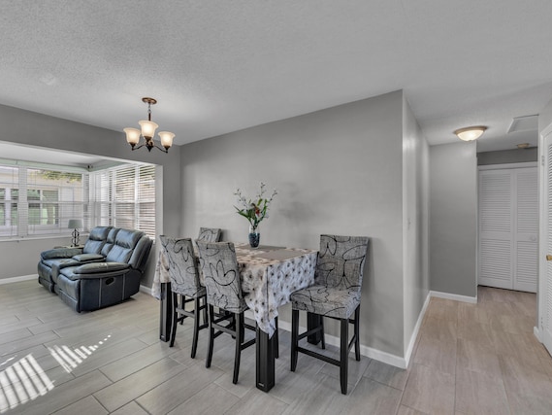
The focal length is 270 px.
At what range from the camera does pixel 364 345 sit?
2.67 metres

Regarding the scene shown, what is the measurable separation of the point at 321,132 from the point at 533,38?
5.56 feet

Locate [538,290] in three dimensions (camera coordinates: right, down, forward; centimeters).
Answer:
(286, 90, 298)

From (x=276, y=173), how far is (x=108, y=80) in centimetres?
193

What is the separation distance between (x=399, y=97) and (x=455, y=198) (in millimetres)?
2576

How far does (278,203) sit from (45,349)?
114 inches

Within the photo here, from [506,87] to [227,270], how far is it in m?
2.96

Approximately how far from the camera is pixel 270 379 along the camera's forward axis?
212 centimetres

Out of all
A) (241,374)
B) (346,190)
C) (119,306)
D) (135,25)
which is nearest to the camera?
(135,25)

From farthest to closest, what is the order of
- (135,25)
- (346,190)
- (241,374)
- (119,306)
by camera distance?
(119,306), (346,190), (241,374), (135,25)

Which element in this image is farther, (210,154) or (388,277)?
(210,154)

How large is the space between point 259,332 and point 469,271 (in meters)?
3.69

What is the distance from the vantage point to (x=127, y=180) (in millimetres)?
5253

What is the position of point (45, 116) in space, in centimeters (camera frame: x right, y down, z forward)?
(-268, -106, 304)

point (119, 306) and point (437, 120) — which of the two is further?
point (119, 306)

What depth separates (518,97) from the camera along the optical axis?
2648 mm

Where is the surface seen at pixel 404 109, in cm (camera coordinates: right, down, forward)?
(120, -92, 253)

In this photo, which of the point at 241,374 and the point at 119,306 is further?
the point at 119,306

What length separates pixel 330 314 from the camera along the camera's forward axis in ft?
7.03

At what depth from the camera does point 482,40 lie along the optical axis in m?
1.79

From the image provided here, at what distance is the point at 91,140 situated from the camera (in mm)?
3453

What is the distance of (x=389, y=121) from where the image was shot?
2.56m

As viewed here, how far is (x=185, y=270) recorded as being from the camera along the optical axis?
2.57 meters
